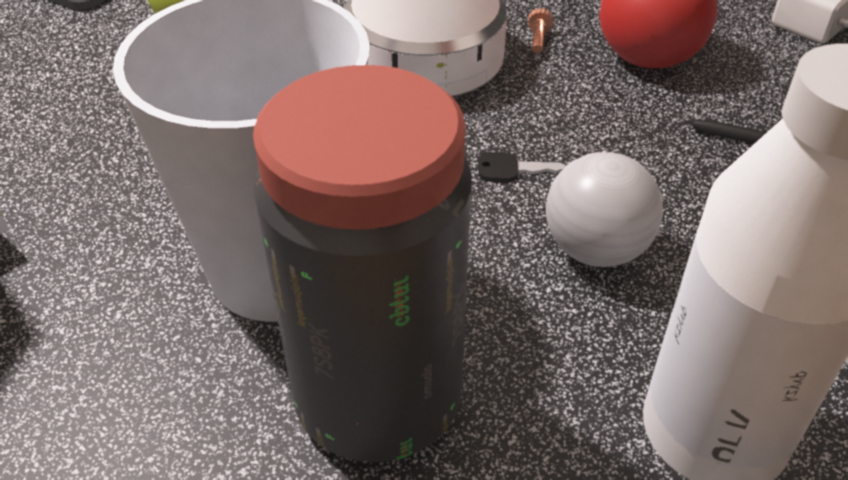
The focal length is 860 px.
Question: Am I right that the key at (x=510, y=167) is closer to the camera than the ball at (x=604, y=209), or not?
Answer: no

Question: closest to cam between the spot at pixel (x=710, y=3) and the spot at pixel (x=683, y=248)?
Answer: The spot at pixel (x=683, y=248) sits closer.

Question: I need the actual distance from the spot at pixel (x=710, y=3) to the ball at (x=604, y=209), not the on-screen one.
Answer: It comes to 6.6 inches.

